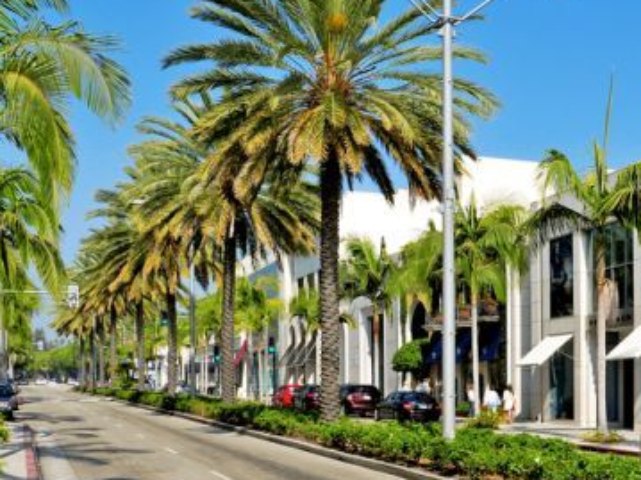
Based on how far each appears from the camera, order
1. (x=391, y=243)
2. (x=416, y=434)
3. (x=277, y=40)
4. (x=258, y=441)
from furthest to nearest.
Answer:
(x=391, y=243), (x=258, y=441), (x=277, y=40), (x=416, y=434)

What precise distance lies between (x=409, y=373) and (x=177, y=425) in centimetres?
1945

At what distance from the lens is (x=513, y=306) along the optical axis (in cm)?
4759

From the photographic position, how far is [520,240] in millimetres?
36140

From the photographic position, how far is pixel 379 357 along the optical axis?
66.6m

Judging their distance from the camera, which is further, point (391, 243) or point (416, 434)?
point (391, 243)

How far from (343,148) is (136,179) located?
27939 mm

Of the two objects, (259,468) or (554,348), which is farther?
(554,348)

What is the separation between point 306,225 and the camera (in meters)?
41.2

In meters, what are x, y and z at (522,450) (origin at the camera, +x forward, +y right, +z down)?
(18.59, 3.39, 3.55)

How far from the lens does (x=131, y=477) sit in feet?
73.3

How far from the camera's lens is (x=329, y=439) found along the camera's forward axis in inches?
1106

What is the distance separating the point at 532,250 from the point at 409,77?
17.0 m

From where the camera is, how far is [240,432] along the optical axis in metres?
37.3

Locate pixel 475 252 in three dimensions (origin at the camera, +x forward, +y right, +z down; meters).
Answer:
(41.97, 5.83, 0.46)

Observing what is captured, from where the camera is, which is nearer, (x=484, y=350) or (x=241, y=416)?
(x=241, y=416)

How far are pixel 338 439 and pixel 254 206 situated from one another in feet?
40.6

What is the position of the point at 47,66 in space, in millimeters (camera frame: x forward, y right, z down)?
(18574, -4330, -2742)

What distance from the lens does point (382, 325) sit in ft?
215

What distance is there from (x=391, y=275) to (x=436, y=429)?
3062 cm

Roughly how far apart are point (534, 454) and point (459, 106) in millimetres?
12578

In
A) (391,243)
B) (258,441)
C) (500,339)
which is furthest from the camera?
(391,243)

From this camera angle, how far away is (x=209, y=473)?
74.6 ft
